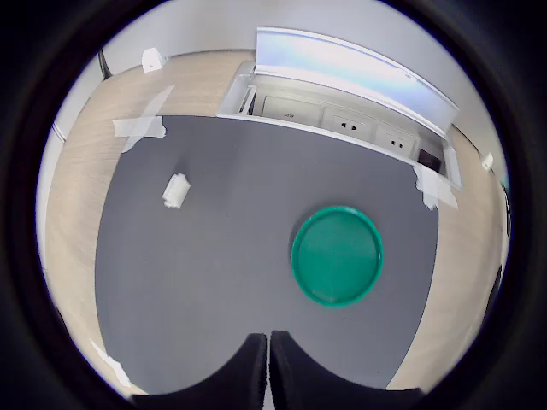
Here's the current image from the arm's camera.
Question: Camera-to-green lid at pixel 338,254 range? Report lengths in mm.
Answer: Close to 205 mm.

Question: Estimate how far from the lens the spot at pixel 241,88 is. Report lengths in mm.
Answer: About 261 mm from the camera.

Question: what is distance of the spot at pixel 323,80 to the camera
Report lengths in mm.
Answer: It's about 266 mm away.

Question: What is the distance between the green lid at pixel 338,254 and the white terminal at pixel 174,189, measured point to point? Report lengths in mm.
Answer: Close to 156 mm.

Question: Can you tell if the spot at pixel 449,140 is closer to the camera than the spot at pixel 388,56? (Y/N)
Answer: N

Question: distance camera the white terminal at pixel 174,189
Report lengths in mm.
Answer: Looks like 201 mm.

